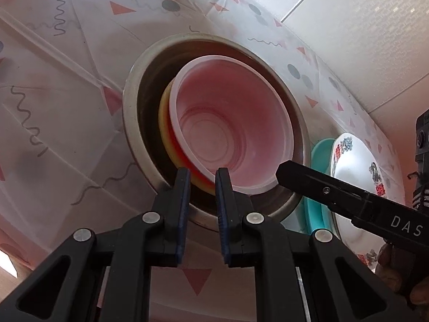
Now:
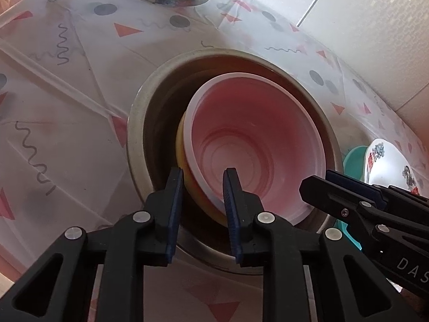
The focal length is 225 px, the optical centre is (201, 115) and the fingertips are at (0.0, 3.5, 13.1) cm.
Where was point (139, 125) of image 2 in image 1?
[133, 99]
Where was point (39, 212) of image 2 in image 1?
[30, 173]
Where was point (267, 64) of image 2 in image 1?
[249, 53]
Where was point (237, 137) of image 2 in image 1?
[214, 115]
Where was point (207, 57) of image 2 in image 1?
[195, 41]
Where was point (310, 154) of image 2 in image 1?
[281, 138]
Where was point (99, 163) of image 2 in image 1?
[89, 128]
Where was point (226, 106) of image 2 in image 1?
[207, 85]
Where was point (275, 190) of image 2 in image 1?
[245, 165]
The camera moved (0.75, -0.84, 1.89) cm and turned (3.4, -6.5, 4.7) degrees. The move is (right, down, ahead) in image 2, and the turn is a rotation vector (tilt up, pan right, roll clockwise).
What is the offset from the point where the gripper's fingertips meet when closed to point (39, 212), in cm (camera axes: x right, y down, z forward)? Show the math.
In image 1: (30, 173)
Lens distortion: too large to triangulate
Depth by eye ~ 11.6 cm
Right of the camera ~ -11.4 cm
Down from the camera ~ 6.8 cm
From the fingertips = (right, down, depth) - fingertips = (-11.4, 6.8, 11.6) - (0.0, 3.5, 13.1) = (-11.4, 3.3, -1.5) cm
Would the fingertips close on that exact spot? no
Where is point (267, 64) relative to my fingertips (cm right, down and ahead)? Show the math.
In image 1: (249, 53)
Lens distortion: small
With the camera's turn undone = (249, 53) rotated by (-3.4, 6.5, -4.7) degrees = (271, 61)
Parallax in x = 271 - 267 = 4 px, too small to triangulate
Depth by eye ~ 19.9 cm
Right of the camera ~ 6.1 cm
Down from the camera ~ -4.7 cm
From the fingertips = (right, down, depth) - fingertips = (6.1, -4.7, 19.9) - (0.0, 3.5, 13.1) = (6.1, -8.2, 6.8) cm
Would the fingertips close on that exact spot? no
